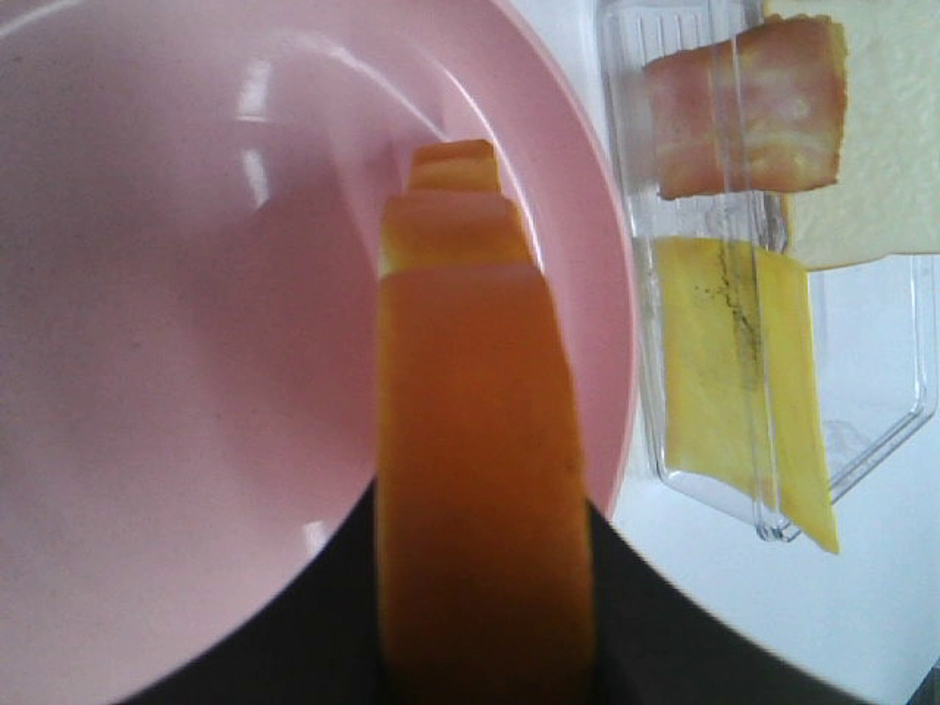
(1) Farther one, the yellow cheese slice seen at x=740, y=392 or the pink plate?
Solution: For the yellow cheese slice seen at x=740, y=392 versus the pink plate, the deeper object is the yellow cheese slice.
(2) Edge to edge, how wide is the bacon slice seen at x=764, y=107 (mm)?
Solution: The estimated width of the bacon slice seen at x=764, y=107 is 41 millimetres.
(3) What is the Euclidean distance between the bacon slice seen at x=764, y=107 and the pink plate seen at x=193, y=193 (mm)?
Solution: distance from the bacon slice seen at x=764, y=107 to the pink plate seen at x=193, y=193 is roughly 148 millimetres
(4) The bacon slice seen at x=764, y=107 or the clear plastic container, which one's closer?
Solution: Of the two, the clear plastic container and the bacon slice seen at x=764, y=107, the one nearest the camera is the bacon slice.
